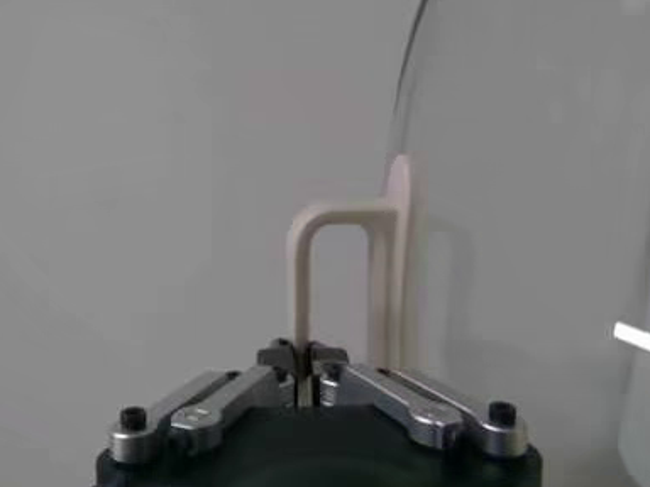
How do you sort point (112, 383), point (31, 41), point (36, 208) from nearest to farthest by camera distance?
point (31, 41) → point (36, 208) → point (112, 383)

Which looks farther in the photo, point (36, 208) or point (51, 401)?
point (51, 401)

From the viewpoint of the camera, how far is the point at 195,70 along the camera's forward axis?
1.653 feet

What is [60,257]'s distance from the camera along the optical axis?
1.794 feet

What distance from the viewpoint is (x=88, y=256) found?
54.7 centimetres

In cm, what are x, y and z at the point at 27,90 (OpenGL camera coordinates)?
(-28.5, 14.7, -50.1)

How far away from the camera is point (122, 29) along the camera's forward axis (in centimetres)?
49.2

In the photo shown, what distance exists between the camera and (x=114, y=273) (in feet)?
1.811

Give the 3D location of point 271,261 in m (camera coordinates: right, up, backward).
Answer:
(-0.054, -0.017, -0.550)

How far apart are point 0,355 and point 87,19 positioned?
1.199ft

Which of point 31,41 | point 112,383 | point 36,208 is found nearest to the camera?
point 31,41

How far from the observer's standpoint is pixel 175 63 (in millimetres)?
501

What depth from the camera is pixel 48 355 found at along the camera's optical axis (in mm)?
574

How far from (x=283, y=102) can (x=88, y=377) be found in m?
0.356

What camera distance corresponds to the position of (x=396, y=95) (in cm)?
51.7

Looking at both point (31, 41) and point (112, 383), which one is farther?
point (112, 383)

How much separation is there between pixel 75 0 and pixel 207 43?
5.08 inches

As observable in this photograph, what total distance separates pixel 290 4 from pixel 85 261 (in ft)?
1.056

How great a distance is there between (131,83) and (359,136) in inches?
8.68

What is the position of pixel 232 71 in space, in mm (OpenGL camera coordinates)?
(-87, 160, -506)

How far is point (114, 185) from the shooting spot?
52.7 centimetres

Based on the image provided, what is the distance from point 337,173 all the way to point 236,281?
0.484 ft
